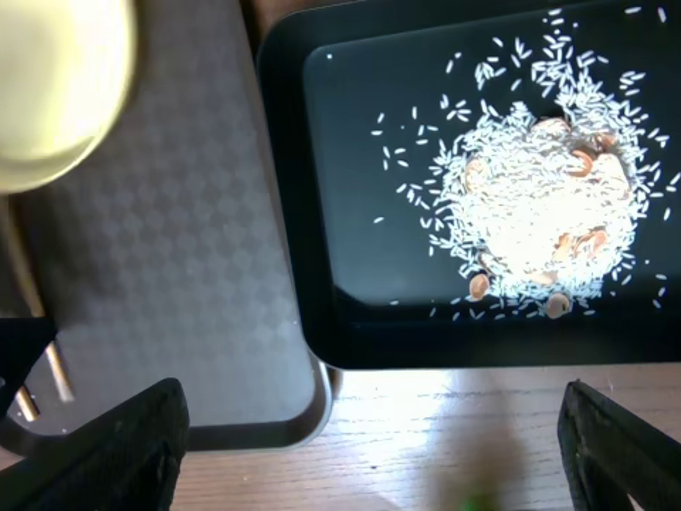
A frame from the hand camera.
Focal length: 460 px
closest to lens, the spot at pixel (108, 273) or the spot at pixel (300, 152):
the spot at pixel (300, 152)
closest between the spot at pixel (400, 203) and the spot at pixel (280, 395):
the spot at pixel (400, 203)
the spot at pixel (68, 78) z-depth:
29 cm
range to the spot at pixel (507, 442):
30 cm
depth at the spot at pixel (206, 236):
30 cm
